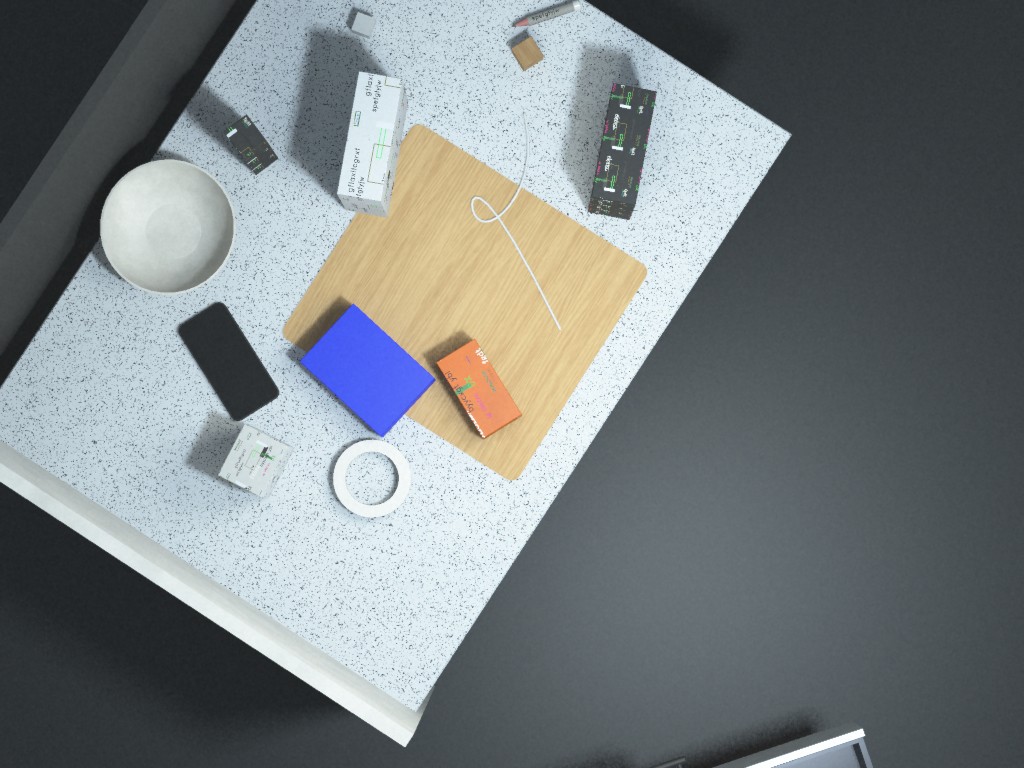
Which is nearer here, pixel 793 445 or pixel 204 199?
pixel 204 199

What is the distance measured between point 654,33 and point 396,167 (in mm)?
837

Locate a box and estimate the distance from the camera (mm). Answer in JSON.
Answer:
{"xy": [251, 144], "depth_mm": 3688}

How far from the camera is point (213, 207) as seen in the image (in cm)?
385.5

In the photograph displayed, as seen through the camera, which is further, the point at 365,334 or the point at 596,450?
the point at 596,450

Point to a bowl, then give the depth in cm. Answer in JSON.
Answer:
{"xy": [168, 227], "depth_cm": 386.9}

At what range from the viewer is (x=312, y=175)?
3.877 metres

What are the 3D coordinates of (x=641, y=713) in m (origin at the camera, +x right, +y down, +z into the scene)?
(0.214, 0.544, 4.499)

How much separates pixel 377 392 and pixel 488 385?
15.5 centimetres

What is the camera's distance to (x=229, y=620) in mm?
3537

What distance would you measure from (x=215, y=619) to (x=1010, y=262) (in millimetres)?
1650

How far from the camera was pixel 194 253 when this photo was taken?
386.7 cm

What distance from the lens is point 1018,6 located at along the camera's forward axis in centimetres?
455.3

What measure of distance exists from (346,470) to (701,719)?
0.960 meters

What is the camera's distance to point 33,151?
14.904ft

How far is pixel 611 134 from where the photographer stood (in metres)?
3.686

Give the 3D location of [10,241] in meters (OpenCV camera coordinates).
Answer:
(-0.653, -0.186, 3.549)

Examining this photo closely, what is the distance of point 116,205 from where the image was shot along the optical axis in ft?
12.579
